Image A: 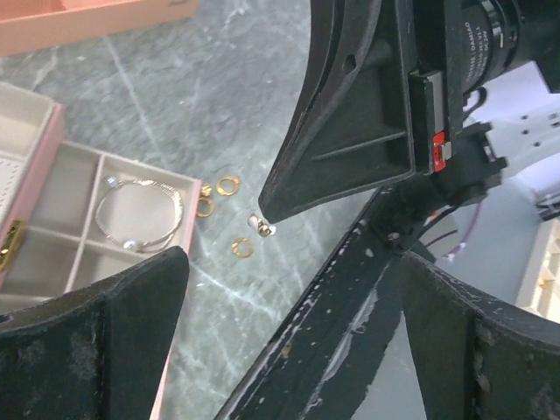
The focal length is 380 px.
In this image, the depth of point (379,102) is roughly 183 mm.
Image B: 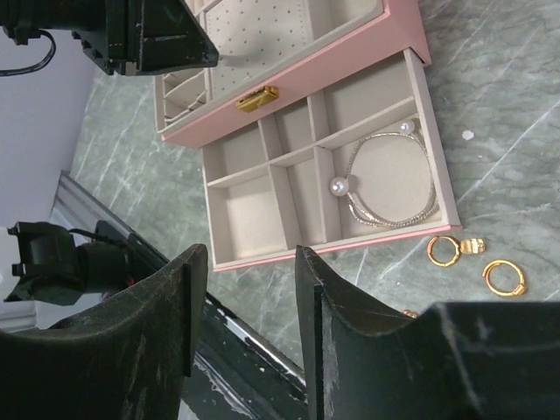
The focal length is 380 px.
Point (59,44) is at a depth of 609 mm.
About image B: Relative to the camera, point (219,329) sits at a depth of 395 mm.
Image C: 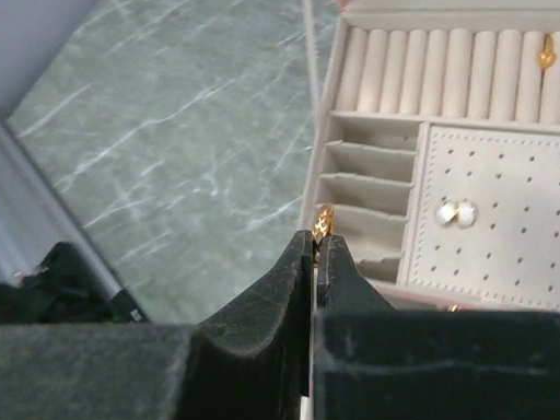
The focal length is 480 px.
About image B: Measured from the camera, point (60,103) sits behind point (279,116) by 289 mm.
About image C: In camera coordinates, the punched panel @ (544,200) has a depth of 240 mm.
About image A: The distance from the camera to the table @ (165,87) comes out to 445 mm.
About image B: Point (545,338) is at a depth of 34 mm.
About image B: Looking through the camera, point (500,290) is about 243 mm away.
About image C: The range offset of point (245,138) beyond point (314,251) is 285 mm.
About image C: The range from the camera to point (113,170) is 474 mm.
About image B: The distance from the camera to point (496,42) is 257 mm.
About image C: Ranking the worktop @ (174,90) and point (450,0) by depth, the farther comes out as the worktop @ (174,90).
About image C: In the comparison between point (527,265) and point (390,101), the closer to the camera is point (527,265).
